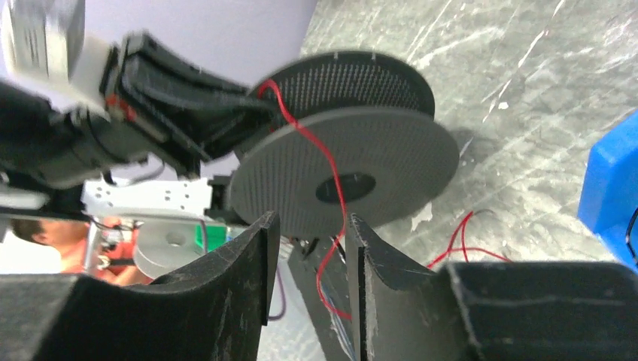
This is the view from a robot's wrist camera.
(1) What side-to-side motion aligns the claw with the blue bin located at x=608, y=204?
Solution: 13.3 cm to the right or so.
